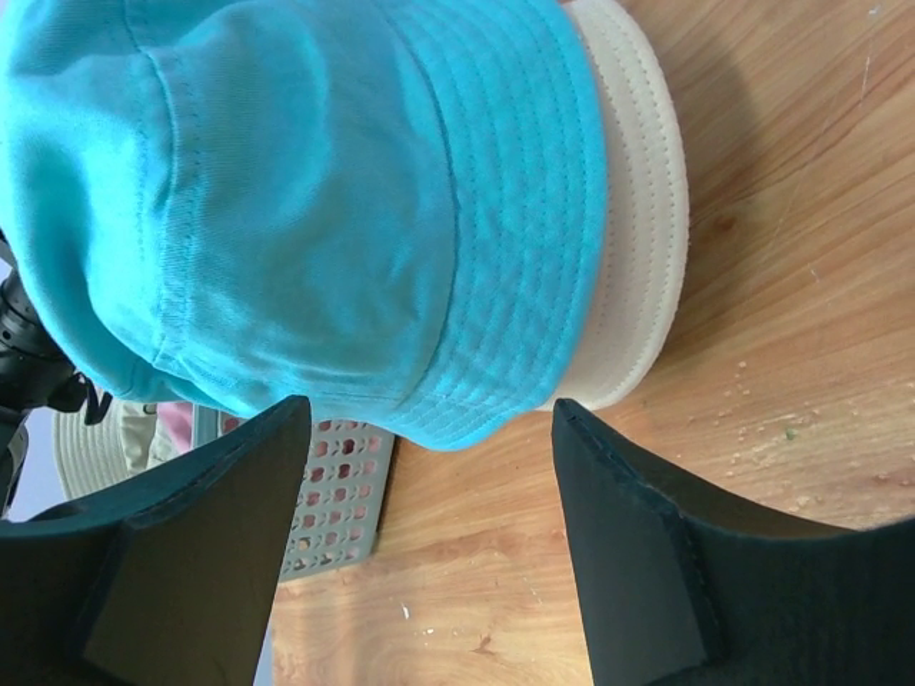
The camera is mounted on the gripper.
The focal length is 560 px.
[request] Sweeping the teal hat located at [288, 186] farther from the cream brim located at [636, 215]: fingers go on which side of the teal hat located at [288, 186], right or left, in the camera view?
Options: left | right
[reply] right
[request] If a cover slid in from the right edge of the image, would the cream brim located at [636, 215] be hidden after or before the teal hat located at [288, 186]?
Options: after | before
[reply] before
